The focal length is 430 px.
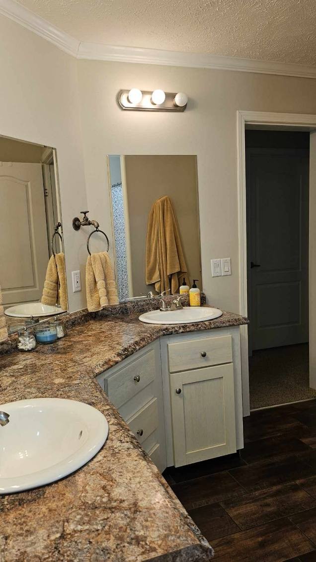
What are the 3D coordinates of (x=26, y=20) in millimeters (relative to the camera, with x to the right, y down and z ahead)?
(-639, -1263, 2059)

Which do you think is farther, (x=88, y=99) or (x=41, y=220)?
(x=88, y=99)

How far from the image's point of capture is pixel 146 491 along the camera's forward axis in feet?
2.74

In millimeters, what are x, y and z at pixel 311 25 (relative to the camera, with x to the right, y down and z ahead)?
(855, -1422, 2363)

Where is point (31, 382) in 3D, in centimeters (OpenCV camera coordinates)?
(-44, 36, 148)

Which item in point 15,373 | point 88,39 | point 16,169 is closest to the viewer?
point 15,373

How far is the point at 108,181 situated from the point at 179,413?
145 centimetres

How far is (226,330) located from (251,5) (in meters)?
1.69

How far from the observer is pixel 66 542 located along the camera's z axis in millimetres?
703

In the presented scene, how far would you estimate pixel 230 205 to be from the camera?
9.73ft

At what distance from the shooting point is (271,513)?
6.57 ft

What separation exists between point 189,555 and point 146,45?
8.65ft

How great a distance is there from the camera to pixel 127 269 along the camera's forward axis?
2.74 metres

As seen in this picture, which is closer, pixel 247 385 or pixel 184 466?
pixel 184 466

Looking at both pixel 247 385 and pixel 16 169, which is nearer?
pixel 16 169

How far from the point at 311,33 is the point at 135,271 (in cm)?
175

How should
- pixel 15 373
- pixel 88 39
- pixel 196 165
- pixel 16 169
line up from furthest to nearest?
pixel 196 165 → pixel 88 39 → pixel 16 169 → pixel 15 373

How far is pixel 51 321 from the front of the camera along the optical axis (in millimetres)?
2256

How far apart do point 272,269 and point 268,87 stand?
2.10 m

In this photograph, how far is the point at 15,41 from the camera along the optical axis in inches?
79.4

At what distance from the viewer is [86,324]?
248 centimetres

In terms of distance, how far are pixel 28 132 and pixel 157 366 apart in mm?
1360

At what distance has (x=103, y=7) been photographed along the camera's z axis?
205cm
